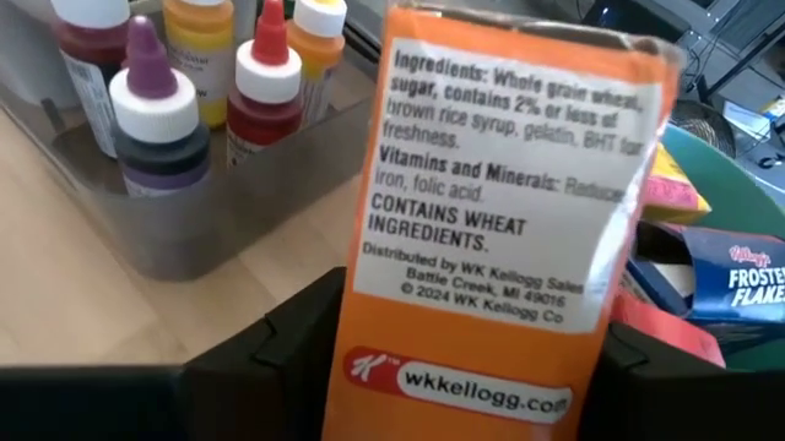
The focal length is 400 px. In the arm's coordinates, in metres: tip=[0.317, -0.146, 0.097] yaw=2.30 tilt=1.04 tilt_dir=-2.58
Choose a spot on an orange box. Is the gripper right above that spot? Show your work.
Orange box: at (519, 116)
Going straight down, the gripper lands at: (428, 286)
Offset right in the picture ≈ -0.008 m (as if seen from straight overhead; perspective puts the point's pixel right of the landing spot)
Offset up in the picture ≈ -0.004 m
Picture right, in the arm's axes = (cos(yaw), sin(yaw)) = (cos(2.30), sin(2.30)) = (-0.666, 0.746)
Picture up, in the arm's axes = (-sin(yaw), cos(yaw)) = (-0.746, -0.666)
Move = offset right × picture right + offset up × picture up = -0.008 × (-0.666, 0.746) + (-0.004) × (-0.746, -0.666) = (0.008, -0.003) m
Goal = tip + move = (0.317, -0.146) + (0.008, -0.003) = (0.325, -0.149) m
Length of the move = √(0.008² + (-0.003)²) = 0.009 m
Lined up (within 0.02 m)? 0.009 < 0.02, so yes
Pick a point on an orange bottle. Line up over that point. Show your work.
Orange bottle: at (317, 42)
Going straight down, the gripper lands at: (428, 286)
Offset right in the picture ≈ -0.045 m
Offset up in the picture ≈ 0.155 m
Picture right, in the arm's axes = (cos(yaw), sin(yaw)) = (cos(2.30), sin(2.30)) = (-0.666, 0.746)
Picture up, in the arm's axes = (-sin(yaw), cos(yaw)) = (-0.746, -0.666)
Move = offset right × picture right + offset up × picture up = -0.045 × (-0.666, 0.746) + 0.155 × (-0.746, -0.666) = (-0.086, -0.137) m
Goal = tip + move = (0.317, -0.146) + (-0.086, -0.137) = (0.231, -0.283) m
Length of the move = √((-0.086)² + (-0.137)²) = 0.162 m
Lined up before the move (within 0.02 m)? 0.162 ≥ 0.02, so no
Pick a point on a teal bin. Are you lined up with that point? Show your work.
Teal bin: at (745, 212)
Going straight down, the gripper lands at: (428, 286)
Offset right in the picture ≈ 0.164 m
Offset up in the picture ≈ 0.064 m
Picture right, in the arm's axes = (cos(yaw), sin(yaw)) = (cos(2.30), sin(2.30)) = (-0.666, 0.746)
Picture up, in the arm's axes = (-sin(yaw), cos(yaw)) = (-0.746, -0.666)
Move = offset right × picture right + offset up × picture up = 0.164 × (-0.666, 0.746) + 0.064 × (-0.746, -0.666) = (-0.157, 0.080) m
Goal = tip + move = (0.317, -0.146) + (-0.157, 0.080) = (0.160, -0.066) m
Length of the move = √((-0.157)² + 0.080²) = 0.176 m
Lined up (within 0.02 m)? 0.176 ≥ 0.02, so no
